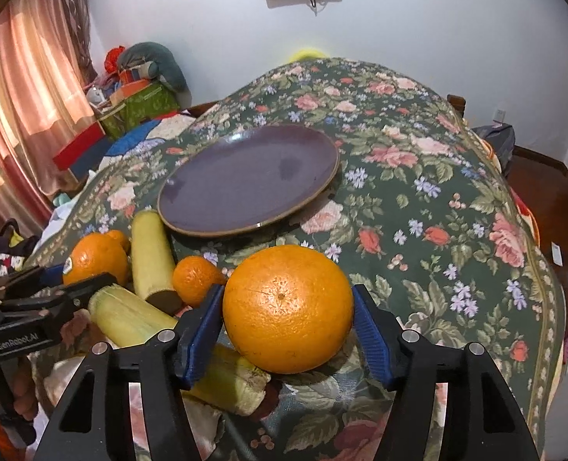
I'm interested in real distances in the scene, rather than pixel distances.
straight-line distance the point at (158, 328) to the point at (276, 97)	45.3 centimeters
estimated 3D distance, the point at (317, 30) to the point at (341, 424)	151.7 centimeters
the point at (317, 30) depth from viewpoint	98.7 centimeters
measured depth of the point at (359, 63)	48.5 centimeters
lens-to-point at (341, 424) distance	9.4 centimeters
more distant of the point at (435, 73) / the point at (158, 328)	the point at (435, 73)
